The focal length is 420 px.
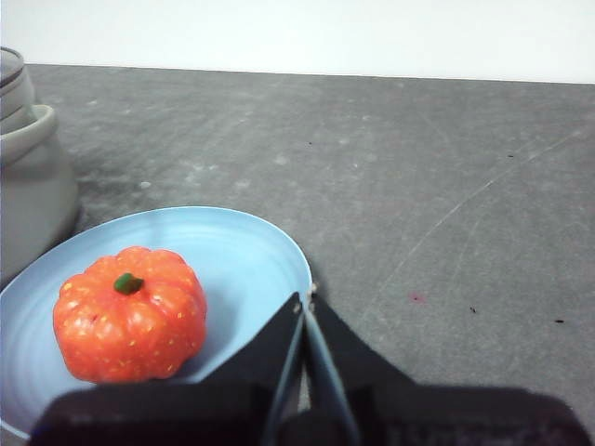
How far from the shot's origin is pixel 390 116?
0.566 m

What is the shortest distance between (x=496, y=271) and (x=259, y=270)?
174mm

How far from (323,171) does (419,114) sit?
0.202 m

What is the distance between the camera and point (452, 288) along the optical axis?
0.295 metres

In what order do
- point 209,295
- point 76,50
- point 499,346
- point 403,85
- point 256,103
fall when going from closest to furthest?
point 499,346 → point 209,295 → point 256,103 → point 403,85 → point 76,50

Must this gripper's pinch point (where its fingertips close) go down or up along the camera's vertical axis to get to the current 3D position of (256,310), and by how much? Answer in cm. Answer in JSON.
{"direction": "down", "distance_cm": 3.4}

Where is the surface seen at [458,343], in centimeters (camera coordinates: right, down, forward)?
(9.4, 7.5, 25.8)

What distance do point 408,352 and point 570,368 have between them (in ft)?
0.296

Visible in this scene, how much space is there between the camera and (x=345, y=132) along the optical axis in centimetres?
52.7

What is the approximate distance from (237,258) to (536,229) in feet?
0.803

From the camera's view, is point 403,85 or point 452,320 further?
point 403,85

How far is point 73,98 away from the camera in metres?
0.665

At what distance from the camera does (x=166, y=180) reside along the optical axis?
0.438 metres

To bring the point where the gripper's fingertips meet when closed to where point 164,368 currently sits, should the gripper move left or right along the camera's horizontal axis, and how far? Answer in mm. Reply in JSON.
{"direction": "left", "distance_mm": 73}

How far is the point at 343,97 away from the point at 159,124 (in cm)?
27.1

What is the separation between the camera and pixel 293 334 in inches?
3.91

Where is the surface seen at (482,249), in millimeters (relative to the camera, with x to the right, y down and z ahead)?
(138, 22, 329)

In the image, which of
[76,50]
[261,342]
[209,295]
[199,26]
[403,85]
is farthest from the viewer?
[76,50]

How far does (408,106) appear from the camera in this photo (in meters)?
0.594

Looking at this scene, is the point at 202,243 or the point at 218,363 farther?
the point at 202,243

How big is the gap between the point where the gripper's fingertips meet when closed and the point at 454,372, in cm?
15.0

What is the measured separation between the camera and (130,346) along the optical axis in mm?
206

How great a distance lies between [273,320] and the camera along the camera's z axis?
4.19 inches

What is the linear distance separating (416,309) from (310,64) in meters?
0.576

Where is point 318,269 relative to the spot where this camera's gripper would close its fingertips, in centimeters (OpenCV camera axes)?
(1.0, 1.1, 18.4)

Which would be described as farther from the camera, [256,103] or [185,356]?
[256,103]

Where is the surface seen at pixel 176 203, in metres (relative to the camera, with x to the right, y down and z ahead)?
(-0.123, -0.017, 0.401)
